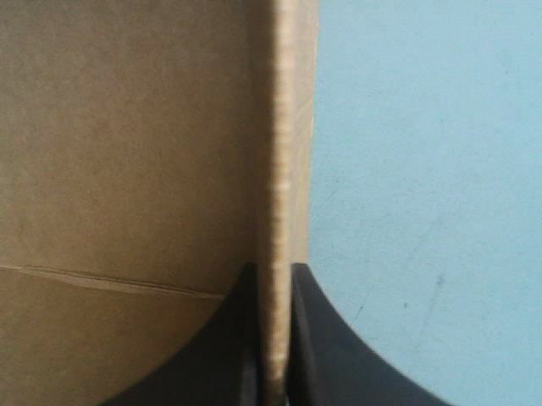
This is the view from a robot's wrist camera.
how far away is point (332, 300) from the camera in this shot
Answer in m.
I'd say 0.346 m.
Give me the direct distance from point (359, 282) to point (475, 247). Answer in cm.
Just about 11.0 cm.
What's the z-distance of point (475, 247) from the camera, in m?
Looks like 0.370 m.
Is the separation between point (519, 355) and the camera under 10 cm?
No
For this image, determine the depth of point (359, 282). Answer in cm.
It's about 35.2 cm away.
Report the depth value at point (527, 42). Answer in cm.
42.4 cm or so.
